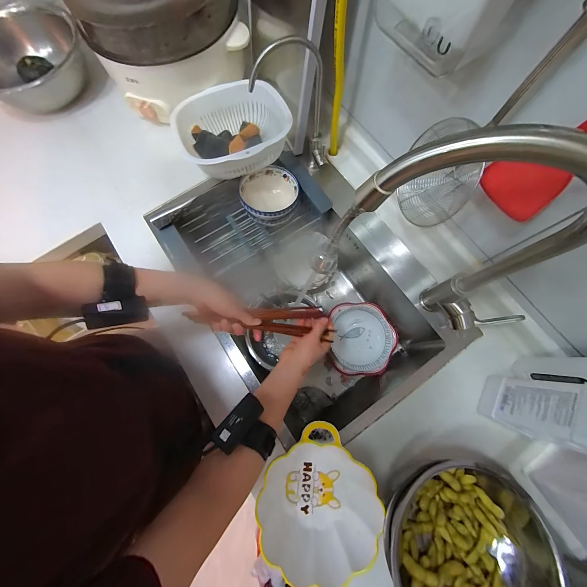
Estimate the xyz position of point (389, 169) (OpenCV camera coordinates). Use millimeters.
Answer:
(89, -115, 239)

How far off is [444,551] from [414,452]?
126mm

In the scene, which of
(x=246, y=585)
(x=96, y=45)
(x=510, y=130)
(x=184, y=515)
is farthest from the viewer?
(x=246, y=585)

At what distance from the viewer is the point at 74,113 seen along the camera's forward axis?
0.695 meters

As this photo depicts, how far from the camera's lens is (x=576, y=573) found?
365mm

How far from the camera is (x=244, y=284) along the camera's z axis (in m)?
0.685

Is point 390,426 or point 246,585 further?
point 246,585

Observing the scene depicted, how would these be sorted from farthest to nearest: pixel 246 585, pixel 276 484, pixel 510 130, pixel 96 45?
1. pixel 246 585
2. pixel 96 45
3. pixel 276 484
4. pixel 510 130

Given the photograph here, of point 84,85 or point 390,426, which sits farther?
point 84,85

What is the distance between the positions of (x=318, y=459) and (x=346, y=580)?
147 millimetres

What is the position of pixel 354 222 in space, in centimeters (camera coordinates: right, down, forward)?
(14.9, -17.3, 62.7)

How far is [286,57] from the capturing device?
63.2cm

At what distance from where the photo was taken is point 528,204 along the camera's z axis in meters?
0.340

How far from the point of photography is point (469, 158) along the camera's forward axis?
19.8 centimetres

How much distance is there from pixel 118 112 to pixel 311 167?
0.535 m

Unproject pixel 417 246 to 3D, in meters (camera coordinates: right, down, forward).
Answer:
(0.282, -0.107, 0.586)

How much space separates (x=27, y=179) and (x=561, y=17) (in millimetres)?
1115

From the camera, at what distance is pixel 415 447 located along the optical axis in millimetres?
466

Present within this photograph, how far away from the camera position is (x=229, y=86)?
0.598m

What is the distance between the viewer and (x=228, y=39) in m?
0.553

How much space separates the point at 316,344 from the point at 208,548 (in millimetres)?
291

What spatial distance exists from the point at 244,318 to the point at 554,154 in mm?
404
